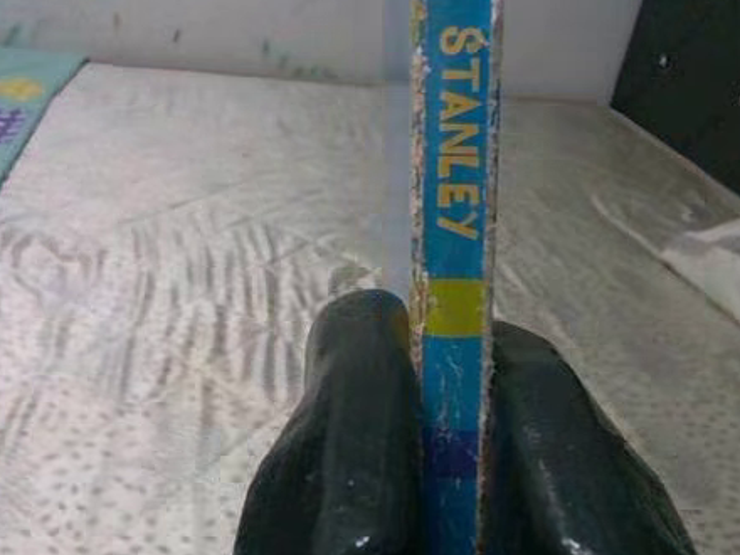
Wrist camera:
* **further back: pixel (678, 155) or pixel (115, 426):** Pixel (678, 155)
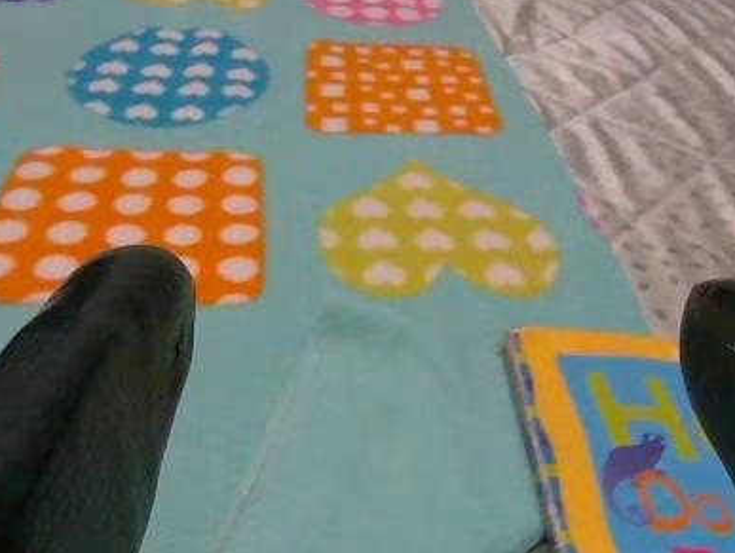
* **further back: pixel (202, 428) or pixel (225, 120):** Pixel (225, 120)
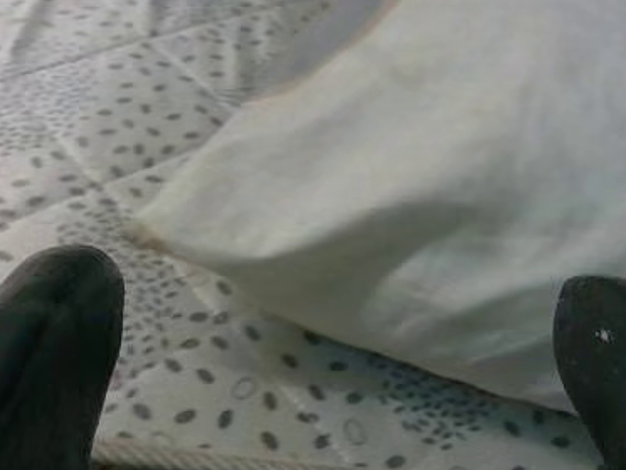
* **further back: pixel (44, 364) or pixel (610, 192):** Pixel (610, 192)
